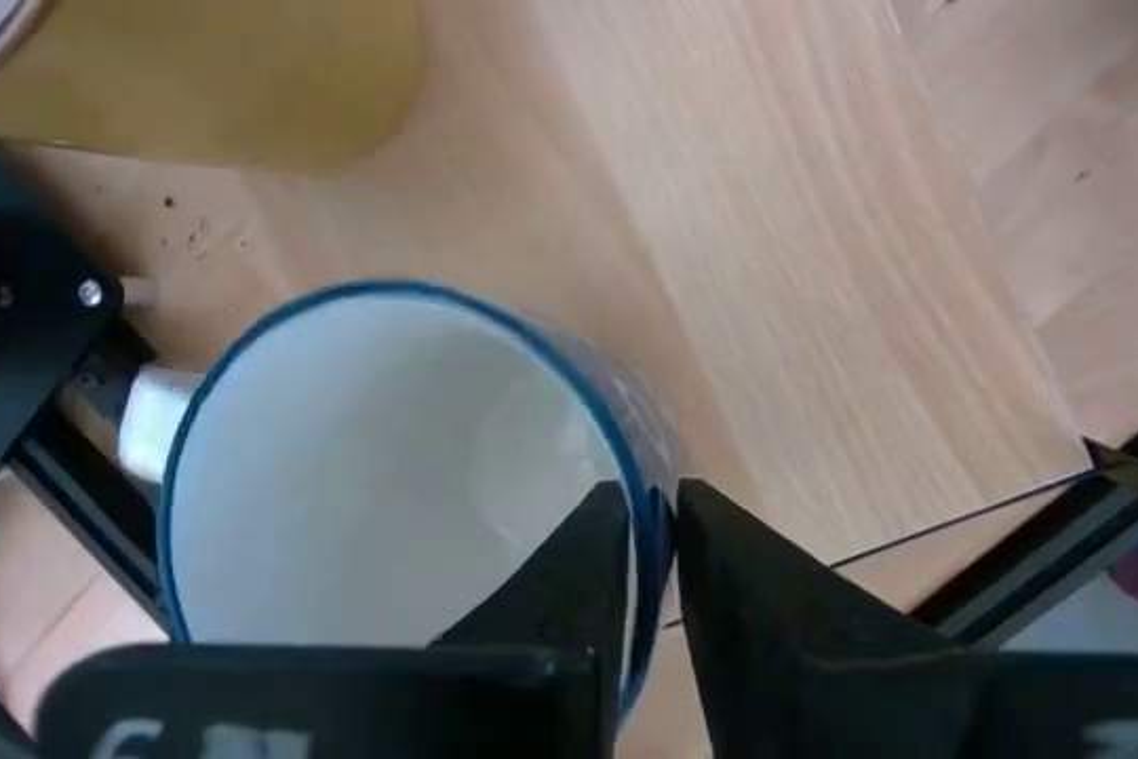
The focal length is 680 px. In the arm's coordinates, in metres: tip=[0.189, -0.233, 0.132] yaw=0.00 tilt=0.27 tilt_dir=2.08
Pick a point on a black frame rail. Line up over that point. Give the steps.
Black frame rail: at (51, 456)
Going straight down, the gripper lands at: (663, 406)
Error right in the image ≈ -0.267 m
Error up in the image ≈ -0.032 m
Image right, in the arm's axes = (cos(yaw), sin(yaw)) = (cos(0.00), sin(0.00)) = (1.000, 0.000)
Image up, in the arm's axes = (-sin(yaw), cos(yaw)) = (0.000, 1.000)
Move = error right * image right + error up * image up = -0.267 * (1.000, 0.000) + (-0.032) * (0.000, 1.000) = (-0.267, -0.032) m
Goal = tip + move = (0.189, -0.233) + (-0.267, -0.032) = (-0.078, -0.265) m
Distance to move = sqrt((-0.267)^2 + (-0.032)^2) = 0.269 m
Already lined up (within 0.02 m)? 0.269 >= 0.02, so no
